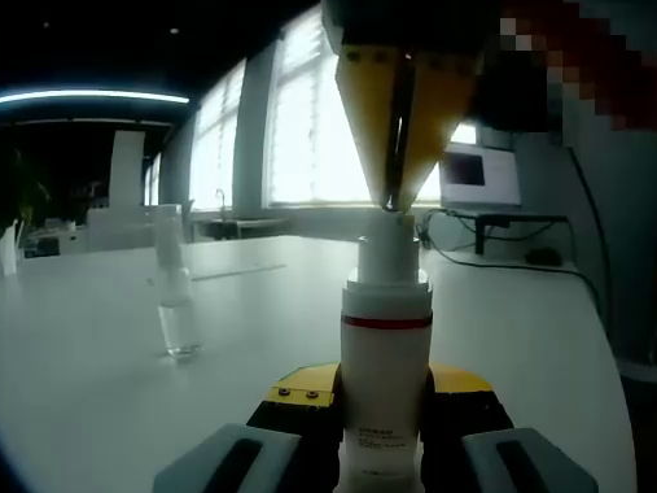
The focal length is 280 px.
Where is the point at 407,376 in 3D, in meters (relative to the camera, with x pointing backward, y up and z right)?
(-0.077, -0.041, 0.024)

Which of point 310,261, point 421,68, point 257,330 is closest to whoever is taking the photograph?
point 421,68

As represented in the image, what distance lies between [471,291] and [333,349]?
0.278 m

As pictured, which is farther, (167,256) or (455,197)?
(455,197)

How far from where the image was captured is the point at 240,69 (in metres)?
2.531

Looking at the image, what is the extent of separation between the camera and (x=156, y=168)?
4371mm

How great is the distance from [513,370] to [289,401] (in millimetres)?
177

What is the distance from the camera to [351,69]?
7.5 cm

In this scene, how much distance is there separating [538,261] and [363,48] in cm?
69.1

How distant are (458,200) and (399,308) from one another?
2.993 feet

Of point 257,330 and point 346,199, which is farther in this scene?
point 346,199

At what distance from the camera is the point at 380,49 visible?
0.072 m

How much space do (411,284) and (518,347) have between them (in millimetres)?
201

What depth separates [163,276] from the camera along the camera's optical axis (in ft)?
0.595

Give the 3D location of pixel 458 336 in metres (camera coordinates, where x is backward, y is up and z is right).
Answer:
(-0.233, -0.088, 0.123)

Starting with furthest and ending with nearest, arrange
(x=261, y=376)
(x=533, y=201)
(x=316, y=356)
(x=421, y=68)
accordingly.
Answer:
(x=533, y=201) → (x=316, y=356) → (x=261, y=376) → (x=421, y=68)

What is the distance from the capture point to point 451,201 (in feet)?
2.825

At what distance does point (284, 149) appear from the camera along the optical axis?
2.039m

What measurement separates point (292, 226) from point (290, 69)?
1343mm

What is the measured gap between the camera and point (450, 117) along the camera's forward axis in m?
0.070

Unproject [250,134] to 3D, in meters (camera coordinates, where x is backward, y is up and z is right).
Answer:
(-2.319, 1.028, -0.747)

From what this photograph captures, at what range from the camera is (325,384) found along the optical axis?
0.272 ft

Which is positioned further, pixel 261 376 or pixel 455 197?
pixel 455 197
